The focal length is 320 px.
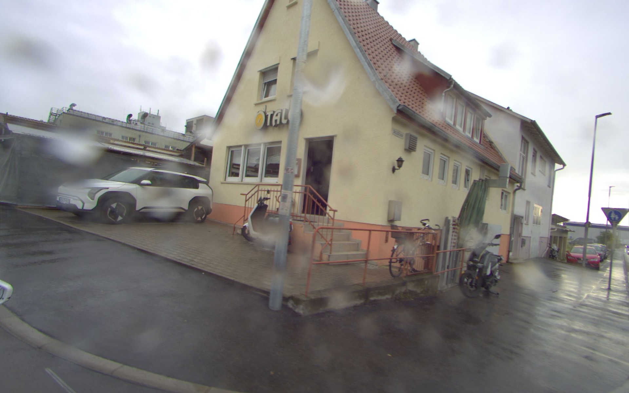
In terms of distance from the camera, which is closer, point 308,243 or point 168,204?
point 308,243

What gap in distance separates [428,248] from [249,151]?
7646mm

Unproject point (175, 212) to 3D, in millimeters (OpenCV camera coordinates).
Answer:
(-4327, 215, 9968)

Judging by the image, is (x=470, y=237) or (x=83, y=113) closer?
(x=470, y=237)

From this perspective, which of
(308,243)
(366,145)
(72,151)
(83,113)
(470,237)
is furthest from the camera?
(83,113)

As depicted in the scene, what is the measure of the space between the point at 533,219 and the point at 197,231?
1936cm

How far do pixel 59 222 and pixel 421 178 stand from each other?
30.2 feet

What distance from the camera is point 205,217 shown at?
10902mm

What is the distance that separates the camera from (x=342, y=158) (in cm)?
846

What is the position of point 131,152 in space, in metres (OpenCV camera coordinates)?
(-6.63, -1.83, 11.60)

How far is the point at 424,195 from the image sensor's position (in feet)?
29.2

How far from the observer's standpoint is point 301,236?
7.39 meters

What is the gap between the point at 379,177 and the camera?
763 cm

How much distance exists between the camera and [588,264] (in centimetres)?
2172

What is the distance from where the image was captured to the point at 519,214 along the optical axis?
55.2ft

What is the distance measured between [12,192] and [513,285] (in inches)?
585

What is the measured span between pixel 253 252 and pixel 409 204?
4.09 metres

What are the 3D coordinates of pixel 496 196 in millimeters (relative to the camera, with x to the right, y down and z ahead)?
(7681, -339, 13772)

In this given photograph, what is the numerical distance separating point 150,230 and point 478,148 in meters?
11.3

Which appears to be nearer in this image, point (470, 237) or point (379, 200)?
point (379, 200)

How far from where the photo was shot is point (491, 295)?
7.65m

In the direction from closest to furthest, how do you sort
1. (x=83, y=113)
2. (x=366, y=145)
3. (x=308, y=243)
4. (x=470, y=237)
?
(x=308, y=243), (x=366, y=145), (x=470, y=237), (x=83, y=113)

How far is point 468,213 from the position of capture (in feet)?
30.3
